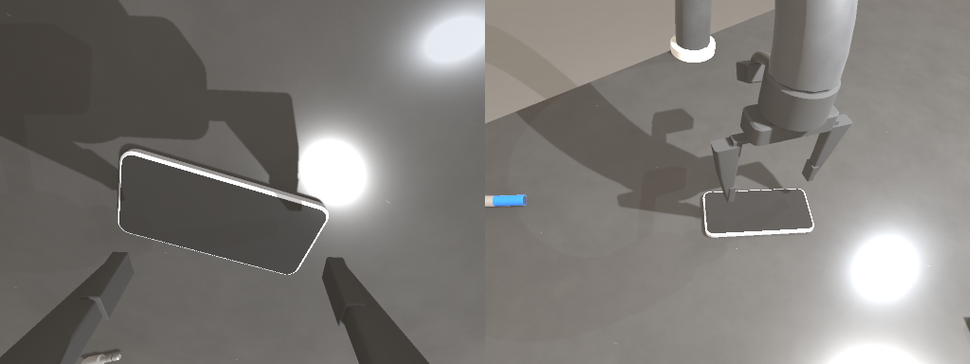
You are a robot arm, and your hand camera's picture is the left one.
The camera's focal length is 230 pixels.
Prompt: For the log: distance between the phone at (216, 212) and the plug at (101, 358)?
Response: 0.274 meters

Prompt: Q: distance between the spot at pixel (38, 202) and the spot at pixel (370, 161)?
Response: 0.248 meters

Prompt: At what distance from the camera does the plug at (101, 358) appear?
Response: 0.279 meters

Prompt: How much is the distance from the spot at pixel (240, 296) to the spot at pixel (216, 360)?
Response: 0.126 meters

